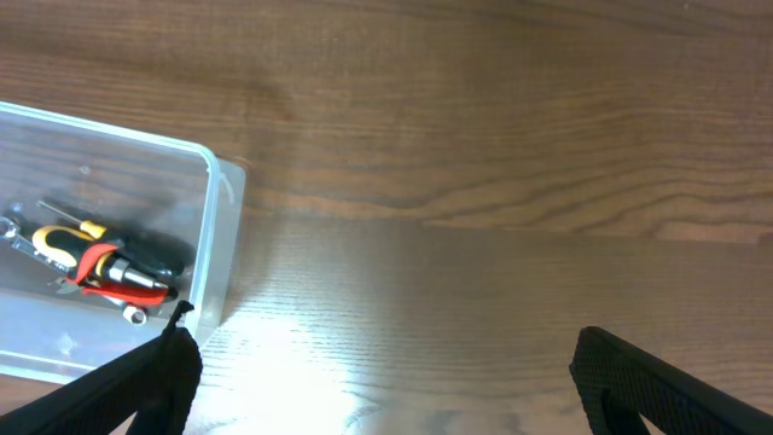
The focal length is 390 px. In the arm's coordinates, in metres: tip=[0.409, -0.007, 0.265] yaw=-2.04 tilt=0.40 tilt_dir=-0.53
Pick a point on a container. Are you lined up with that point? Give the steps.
Container: pixel (143, 181)
Where the gripper would land: (377, 245)
Error right in the picture ≈ -0.221 m
Error up in the picture ≈ 0.060 m
Picture right, in the arm's axes = (cos(yaw), sin(yaw)) = (cos(-2.04), sin(-2.04)) = (-0.452, -0.892)
Picture up, in the arm's axes = (-sin(yaw), cos(yaw)) = (0.892, -0.452)
Move = error right * picture right + error up * picture up = -0.221 * (-0.452, -0.892) + 0.060 * (0.892, -0.452) = (0.153, 0.170) m
Target = tip + move = (0.409, -0.007) + (0.153, 0.170) = (0.562, 0.163) m
Distance to move = sqrt(0.153^2 + 0.170^2) = 0.229 m
Lined up (within 0.02 m)? 0.229 >= 0.02, so no
